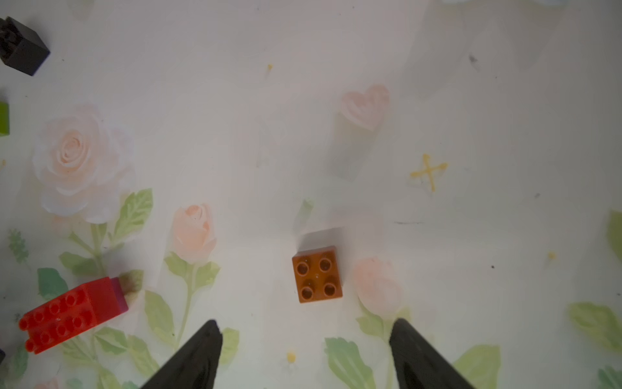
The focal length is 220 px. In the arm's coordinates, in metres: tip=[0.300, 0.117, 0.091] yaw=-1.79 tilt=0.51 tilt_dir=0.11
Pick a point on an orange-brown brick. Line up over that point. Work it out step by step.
Orange-brown brick: pixel (317, 275)
Spot straight below the gripper: (321, 281)
Gap right in the picture ≈ -0.003 m
Gap up in the picture ≈ 0.004 m
Picture right, in the arm's axes = (cos(yaw), sin(yaw)) = (cos(-1.79), sin(-1.79)) = (-0.217, -0.976)
Picture up, in the arm's axes = (-sin(yaw), cos(yaw)) = (0.976, -0.217)
Move = gap right × picture right + gap up × picture up = -0.003 × (-0.217, -0.976) + 0.004 × (0.976, -0.217) = (0.005, 0.002) m
Goal = tip + move = (0.300, 0.117) + (0.005, 0.002) = (0.305, 0.119) m
Length of the move = √(0.005² + 0.002²) = 0.005 m
Lined up before the move (within 0.02 m)? 0.005 < 0.02, so yes
